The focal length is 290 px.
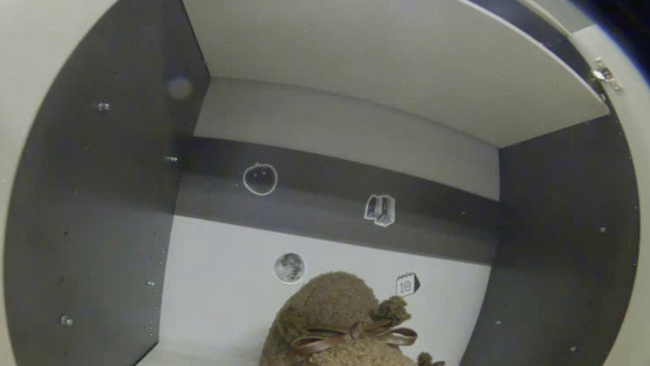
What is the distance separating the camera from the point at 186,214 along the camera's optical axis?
1.066 feet

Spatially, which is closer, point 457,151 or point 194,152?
point 194,152

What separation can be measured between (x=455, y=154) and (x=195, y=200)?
402 millimetres

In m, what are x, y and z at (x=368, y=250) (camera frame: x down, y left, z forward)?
(0.101, -0.061, 0.373)

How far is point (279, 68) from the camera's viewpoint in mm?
362

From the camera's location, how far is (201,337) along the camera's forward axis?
1.004 feet

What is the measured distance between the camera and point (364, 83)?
377mm

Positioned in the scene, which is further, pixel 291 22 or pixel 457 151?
pixel 457 151

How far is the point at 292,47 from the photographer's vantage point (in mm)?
314

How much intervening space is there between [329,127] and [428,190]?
0.176m

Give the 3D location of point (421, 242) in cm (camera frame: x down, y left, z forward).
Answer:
(9.1, -14.4, 39.1)

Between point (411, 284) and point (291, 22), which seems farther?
point (411, 284)

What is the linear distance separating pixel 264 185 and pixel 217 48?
217mm

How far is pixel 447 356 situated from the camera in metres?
0.393

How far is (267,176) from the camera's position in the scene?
0.359m

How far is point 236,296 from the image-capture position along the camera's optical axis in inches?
12.78

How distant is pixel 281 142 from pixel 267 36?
0.524 feet

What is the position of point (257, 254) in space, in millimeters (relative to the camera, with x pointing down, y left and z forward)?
(102, 83, 339)

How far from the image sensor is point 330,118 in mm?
397

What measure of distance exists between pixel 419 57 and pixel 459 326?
46.5cm

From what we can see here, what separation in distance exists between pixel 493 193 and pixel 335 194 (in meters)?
0.293
